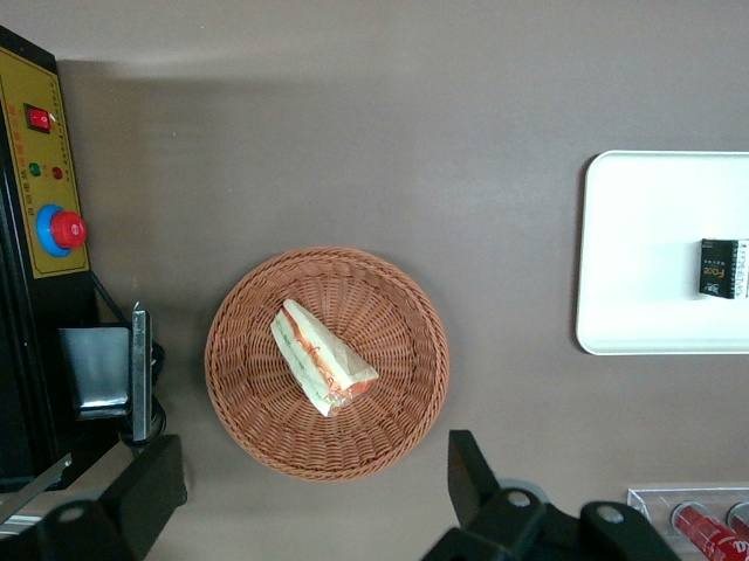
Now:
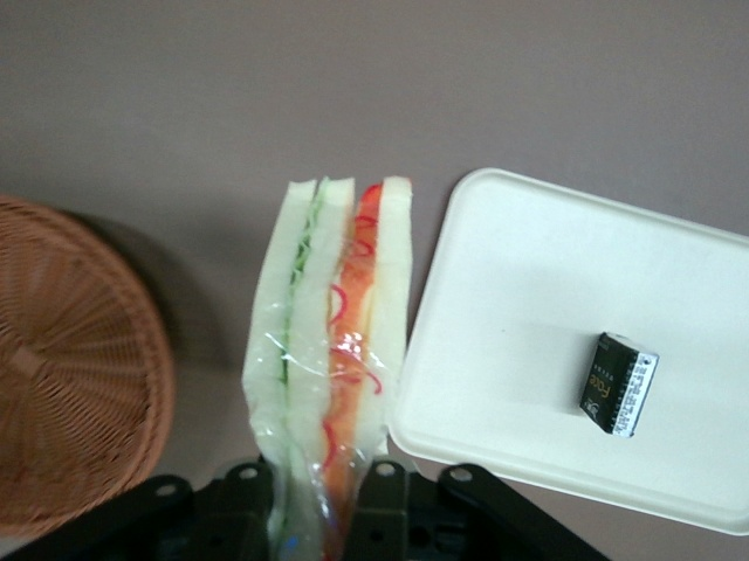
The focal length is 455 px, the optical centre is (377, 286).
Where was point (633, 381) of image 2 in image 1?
[739, 260]
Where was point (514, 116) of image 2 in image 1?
[611, 113]
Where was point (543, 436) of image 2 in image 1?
[680, 319]
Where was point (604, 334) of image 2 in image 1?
[704, 239]
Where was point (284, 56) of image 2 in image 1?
[457, 113]
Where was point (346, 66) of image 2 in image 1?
[498, 109]
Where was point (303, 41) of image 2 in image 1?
[467, 101]
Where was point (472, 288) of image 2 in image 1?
[610, 232]
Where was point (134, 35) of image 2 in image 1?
[357, 125]
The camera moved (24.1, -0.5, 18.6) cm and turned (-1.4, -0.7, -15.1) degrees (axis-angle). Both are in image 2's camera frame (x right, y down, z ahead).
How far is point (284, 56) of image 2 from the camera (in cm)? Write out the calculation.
Same point in image 1: (457, 113)
Lens distortion: small
Corrected for the turn = (457, 113) rotated by (1.4, 0.7, 15.1) degrees = (508, 128)
Shift in x = 508 - 284 = 224 px
Pixels from centre = 508 - 377 = 131 px
Depth = (focal length * move right - pixels from centre * move ahead) / shift = (455 * 24.1 - 131 * 18.6) / 224 = (10965.5 - 2436.6) / 224 = 8528.9 / 224 = 38.1 cm
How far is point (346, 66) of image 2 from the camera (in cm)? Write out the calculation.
Same point in image 1: (498, 109)
Lens distortion: small
Corrected for the turn = (498, 109) rotated by (1.4, 0.7, 15.1) degrees = (549, 135)
Shift in x = 549 - 346 = 203 px
Pixels from centre = 549 - 377 = 172 px
Depth = (focal length * move right - pixels from centre * move ahead) / shift = (455 * 24.1 - 172 * 18.6) / 203 = (10965.5 - 3199.2) / 203 = 7766.3 / 203 = 38.3 cm
